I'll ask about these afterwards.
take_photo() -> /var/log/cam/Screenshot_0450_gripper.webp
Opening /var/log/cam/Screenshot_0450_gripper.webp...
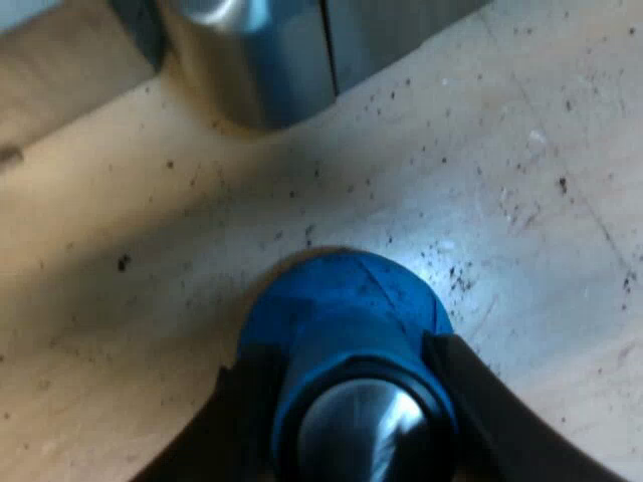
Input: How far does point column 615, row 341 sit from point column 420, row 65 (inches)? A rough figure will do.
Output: 3 inches.
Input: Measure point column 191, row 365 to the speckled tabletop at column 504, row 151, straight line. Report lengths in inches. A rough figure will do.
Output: 4 inches.
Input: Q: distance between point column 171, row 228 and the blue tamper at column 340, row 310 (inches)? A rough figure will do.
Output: 2 inches.
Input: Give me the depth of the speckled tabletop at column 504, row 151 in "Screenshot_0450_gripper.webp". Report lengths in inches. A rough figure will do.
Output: 6 inches.
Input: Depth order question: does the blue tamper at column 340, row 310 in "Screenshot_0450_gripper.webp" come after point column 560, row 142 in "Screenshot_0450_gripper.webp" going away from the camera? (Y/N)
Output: N.
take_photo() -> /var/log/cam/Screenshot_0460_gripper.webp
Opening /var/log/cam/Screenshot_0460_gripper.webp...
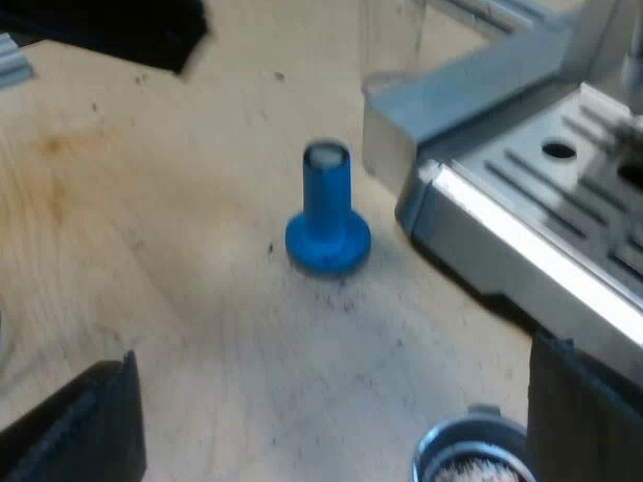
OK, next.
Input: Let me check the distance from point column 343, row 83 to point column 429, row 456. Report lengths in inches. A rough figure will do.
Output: 13 inches.
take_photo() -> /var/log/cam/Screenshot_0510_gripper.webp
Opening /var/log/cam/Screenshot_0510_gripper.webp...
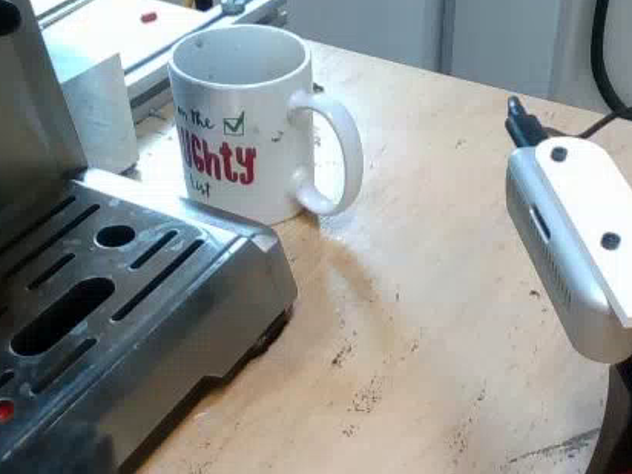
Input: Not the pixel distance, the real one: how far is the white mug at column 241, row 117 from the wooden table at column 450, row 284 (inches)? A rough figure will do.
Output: 6 inches.
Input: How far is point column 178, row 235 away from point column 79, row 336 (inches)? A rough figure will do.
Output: 3 inches.
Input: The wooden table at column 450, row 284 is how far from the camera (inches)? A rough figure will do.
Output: 20 inches.
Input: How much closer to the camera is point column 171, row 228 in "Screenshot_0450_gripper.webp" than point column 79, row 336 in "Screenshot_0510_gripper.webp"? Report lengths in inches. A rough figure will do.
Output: 10 inches.
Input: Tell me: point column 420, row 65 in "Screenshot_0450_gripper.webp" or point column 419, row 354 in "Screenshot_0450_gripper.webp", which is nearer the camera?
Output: Point column 419, row 354 in "Screenshot_0450_gripper.webp".
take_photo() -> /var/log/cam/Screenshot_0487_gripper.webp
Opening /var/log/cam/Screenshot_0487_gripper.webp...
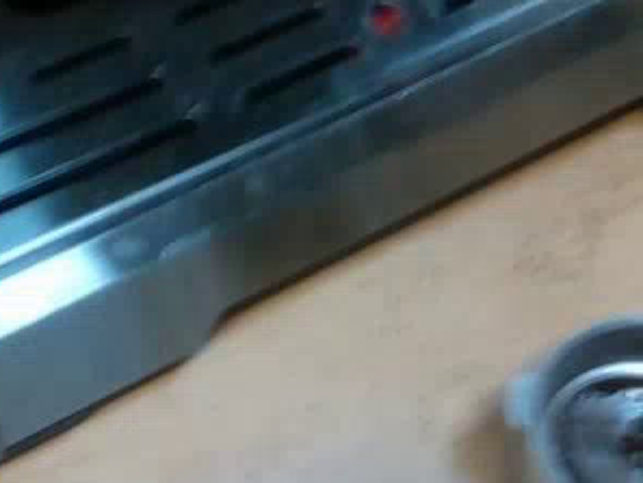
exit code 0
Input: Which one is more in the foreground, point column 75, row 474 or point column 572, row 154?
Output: Point column 75, row 474.
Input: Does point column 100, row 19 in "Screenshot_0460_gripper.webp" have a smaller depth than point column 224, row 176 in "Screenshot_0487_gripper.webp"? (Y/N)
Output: Y.
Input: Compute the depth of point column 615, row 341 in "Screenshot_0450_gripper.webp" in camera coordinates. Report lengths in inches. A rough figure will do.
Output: 6 inches.
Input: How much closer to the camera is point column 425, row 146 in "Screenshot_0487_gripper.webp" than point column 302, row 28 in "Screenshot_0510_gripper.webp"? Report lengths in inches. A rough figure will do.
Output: 47 inches.
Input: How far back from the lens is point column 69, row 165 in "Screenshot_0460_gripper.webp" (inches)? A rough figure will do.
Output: 17 inches.
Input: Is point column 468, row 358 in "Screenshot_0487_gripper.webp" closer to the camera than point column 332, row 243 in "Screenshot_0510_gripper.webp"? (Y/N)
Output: Y.
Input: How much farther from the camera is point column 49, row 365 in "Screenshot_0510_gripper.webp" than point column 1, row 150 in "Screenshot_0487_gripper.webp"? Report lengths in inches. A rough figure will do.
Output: 3 inches.
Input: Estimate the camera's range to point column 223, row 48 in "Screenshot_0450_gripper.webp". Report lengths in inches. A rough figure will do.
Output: 4 inches.
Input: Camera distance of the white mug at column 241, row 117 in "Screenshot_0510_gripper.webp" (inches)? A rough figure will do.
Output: 20 inches.
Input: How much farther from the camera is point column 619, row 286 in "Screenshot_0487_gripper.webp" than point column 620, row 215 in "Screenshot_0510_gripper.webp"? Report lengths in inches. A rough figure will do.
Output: 3 inches.
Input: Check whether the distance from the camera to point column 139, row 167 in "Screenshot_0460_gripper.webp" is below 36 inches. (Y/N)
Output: Y.
